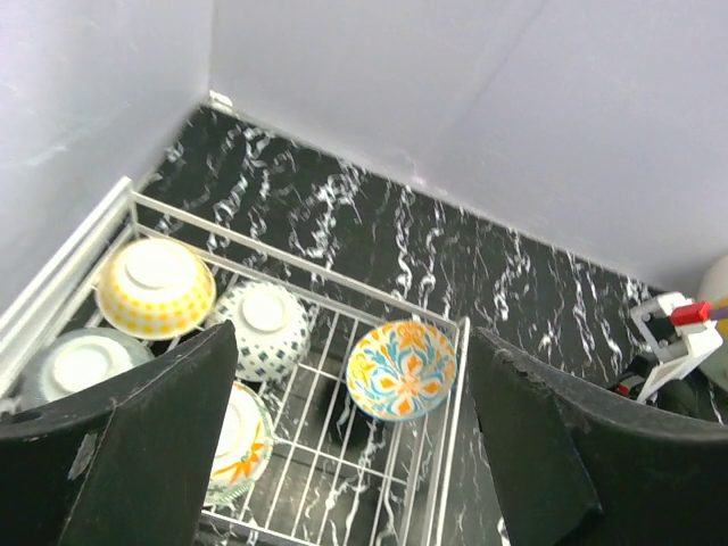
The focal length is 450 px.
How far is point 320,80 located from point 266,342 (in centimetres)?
44.1

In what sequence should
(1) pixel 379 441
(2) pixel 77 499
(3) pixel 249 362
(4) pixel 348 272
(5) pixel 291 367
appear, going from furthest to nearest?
(4) pixel 348 272 > (1) pixel 379 441 > (5) pixel 291 367 > (3) pixel 249 362 > (2) pixel 77 499

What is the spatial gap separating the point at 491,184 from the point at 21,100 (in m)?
0.651

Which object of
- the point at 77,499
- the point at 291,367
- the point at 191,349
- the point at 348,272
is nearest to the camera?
the point at 77,499

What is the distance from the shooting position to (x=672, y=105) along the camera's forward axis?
60.7 centimetres

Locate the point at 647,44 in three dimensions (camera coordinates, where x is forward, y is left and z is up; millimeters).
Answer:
(559, -370, 293)

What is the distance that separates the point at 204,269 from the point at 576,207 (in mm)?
624

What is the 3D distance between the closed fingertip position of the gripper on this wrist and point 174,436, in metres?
0.065

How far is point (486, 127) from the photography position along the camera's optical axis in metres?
0.692

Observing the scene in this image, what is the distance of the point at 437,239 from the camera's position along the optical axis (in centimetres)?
74.2

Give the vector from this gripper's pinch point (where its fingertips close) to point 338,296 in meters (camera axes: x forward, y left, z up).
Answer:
(0.472, 0.022, -0.009)

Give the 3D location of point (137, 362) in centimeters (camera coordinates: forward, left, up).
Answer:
(40.8, 20.1, -7.9)

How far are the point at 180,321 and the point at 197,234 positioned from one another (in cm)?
17.6

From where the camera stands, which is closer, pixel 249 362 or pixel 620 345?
pixel 249 362

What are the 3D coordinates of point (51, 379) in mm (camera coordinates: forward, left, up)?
(371, 256, -87)

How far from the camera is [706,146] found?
2.098 ft

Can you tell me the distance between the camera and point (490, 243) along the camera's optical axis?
0.779 m

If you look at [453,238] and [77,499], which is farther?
[453,238]

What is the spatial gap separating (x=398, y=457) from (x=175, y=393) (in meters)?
0.481

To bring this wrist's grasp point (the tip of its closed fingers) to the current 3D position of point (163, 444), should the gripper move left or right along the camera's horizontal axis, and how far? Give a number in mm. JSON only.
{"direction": "left", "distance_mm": 39}

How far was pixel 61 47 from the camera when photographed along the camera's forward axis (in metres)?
0.392

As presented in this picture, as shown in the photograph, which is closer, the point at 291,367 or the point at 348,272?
the point at 291,367

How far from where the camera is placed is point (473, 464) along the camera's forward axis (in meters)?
0.559

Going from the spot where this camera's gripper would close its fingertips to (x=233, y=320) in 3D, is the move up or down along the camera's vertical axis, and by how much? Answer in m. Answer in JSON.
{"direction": "down", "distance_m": 0.026}

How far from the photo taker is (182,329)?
46.5 cm

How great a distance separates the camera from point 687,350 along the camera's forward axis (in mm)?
281

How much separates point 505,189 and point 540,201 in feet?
0.219
